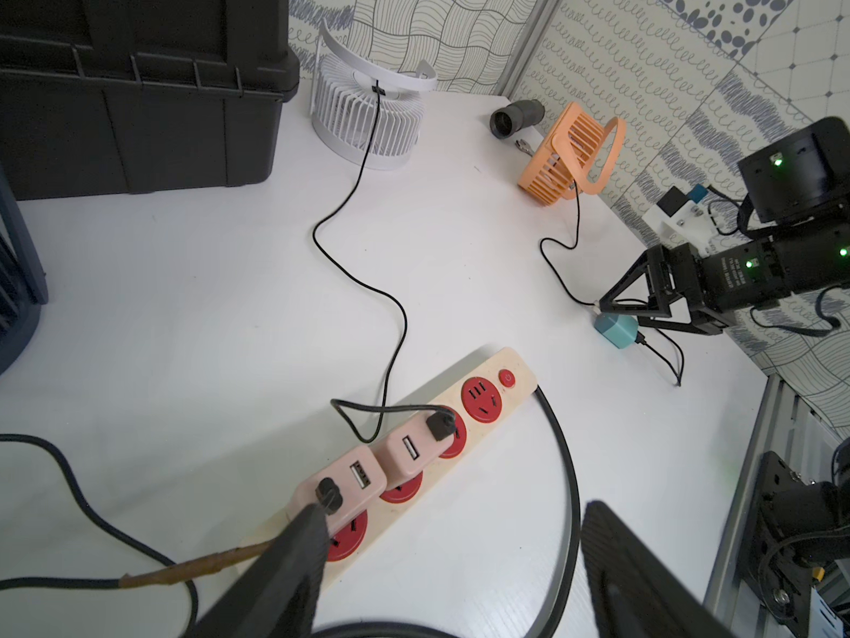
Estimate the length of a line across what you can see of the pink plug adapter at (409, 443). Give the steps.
True span ≈ 2.5 cm
Edges: (396, 427), (426, 464)
Span in the image = √((426 - 396)² + (464 - 427)²) = 48 px
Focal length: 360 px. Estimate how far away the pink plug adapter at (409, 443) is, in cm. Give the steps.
Depth = focal length · true span / span in the image = 360 · 2.5 / 48 = 18.8 cm
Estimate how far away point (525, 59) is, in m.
0.720
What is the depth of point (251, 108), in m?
0.267
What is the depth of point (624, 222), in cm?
67.9
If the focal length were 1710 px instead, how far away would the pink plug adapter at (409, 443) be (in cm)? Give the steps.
Depth = focal length · true span / span in the image = 1710 · 2.5 / 48 = 89.1 cm
